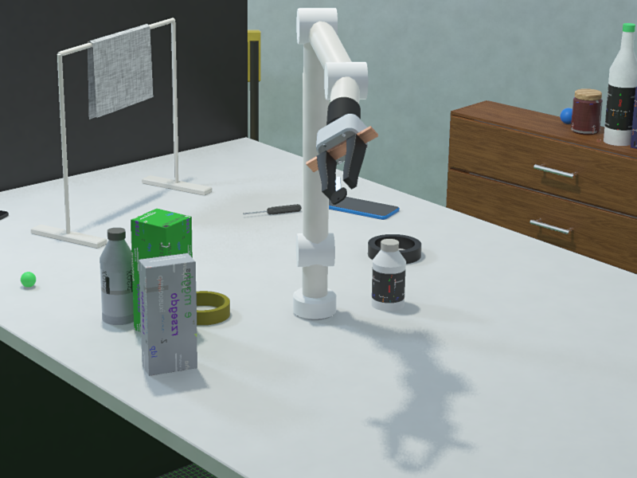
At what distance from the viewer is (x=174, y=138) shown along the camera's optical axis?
300.9cm

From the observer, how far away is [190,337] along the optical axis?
86.42 inches

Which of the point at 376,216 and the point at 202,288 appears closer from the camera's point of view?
the point at 202,288

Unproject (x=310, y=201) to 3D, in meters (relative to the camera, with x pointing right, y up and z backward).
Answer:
(-0.012, 0.062, -2.347)

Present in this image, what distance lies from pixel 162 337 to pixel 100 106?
28.46 inches

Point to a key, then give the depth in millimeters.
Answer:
(338,193), 1984 millimeters

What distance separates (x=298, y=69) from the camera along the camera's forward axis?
199.18 inches

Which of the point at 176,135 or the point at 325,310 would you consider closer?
the point at 325,310

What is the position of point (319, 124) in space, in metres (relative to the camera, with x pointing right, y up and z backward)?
(0.002, 0.184, -2.310)

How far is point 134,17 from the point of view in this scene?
3.125m

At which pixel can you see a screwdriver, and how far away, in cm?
[279, 209], 289.5 cm

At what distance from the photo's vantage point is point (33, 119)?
3023 mm

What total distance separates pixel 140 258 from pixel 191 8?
107.5 cm

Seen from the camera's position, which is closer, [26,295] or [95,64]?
[26,295]

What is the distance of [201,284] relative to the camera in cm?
254.0

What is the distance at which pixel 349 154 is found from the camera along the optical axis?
201.2 centimetres

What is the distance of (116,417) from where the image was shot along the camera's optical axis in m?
3.398

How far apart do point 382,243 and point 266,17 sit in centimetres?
270.3

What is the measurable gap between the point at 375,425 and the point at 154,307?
0.381m
